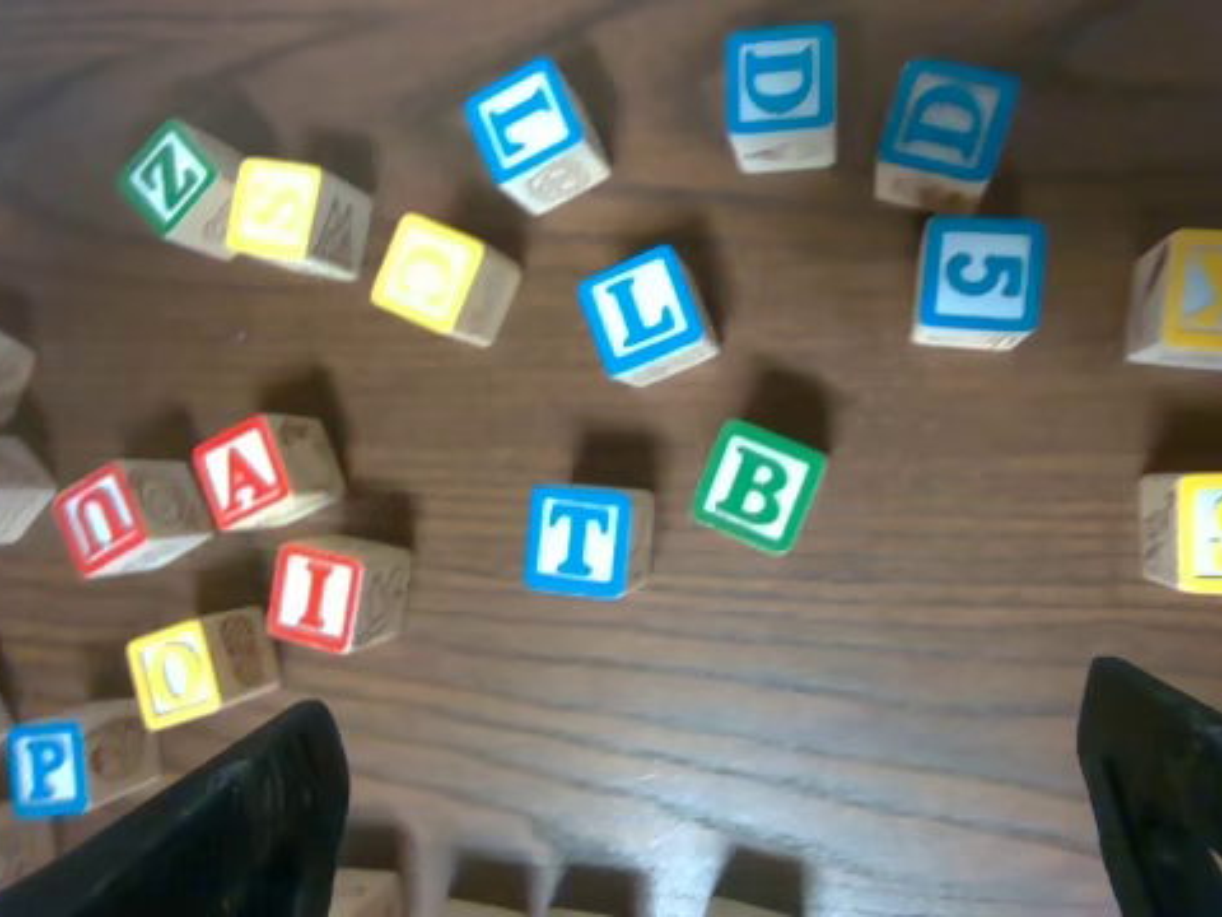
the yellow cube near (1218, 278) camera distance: 21cm.
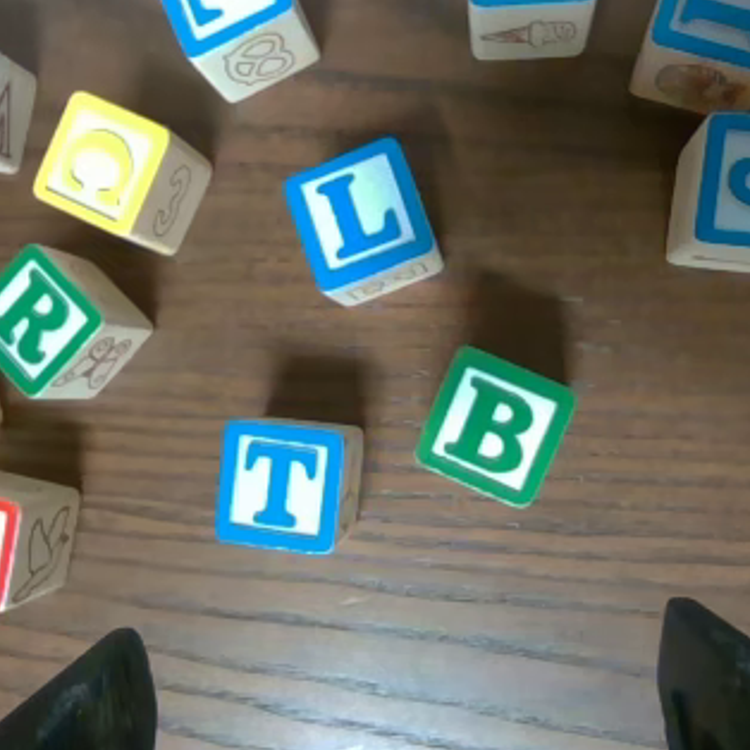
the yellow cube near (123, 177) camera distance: 19cm.
